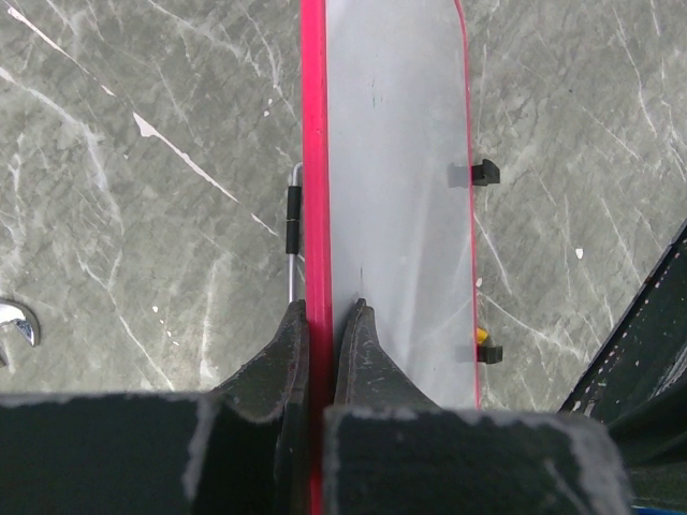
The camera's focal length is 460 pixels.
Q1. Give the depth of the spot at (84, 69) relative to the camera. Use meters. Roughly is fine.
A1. 0.35 meters.

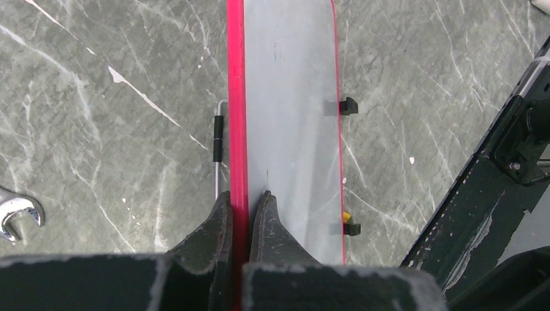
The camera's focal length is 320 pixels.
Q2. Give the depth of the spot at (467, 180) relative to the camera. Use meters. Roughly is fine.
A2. 0.46 meters.

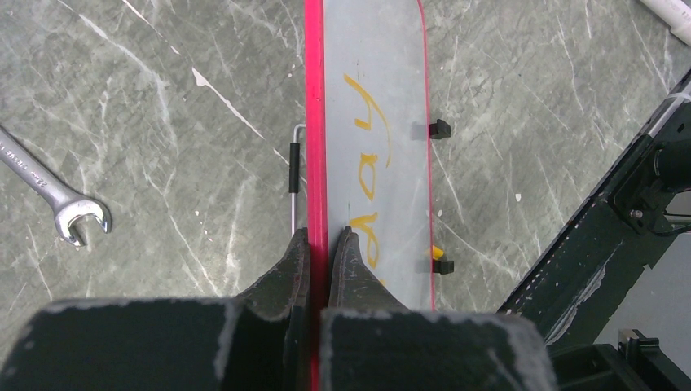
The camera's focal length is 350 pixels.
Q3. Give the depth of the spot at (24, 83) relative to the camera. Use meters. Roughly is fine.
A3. 0.33 meters.

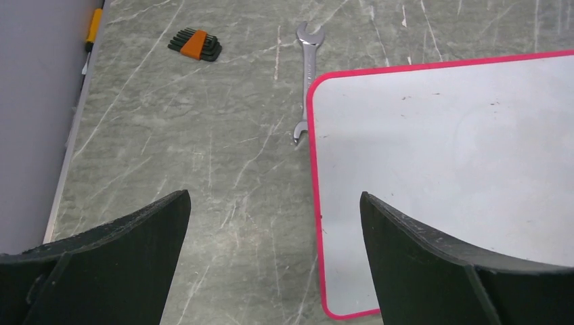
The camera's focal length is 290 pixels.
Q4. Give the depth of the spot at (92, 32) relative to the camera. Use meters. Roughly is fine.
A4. 0.49 meters.

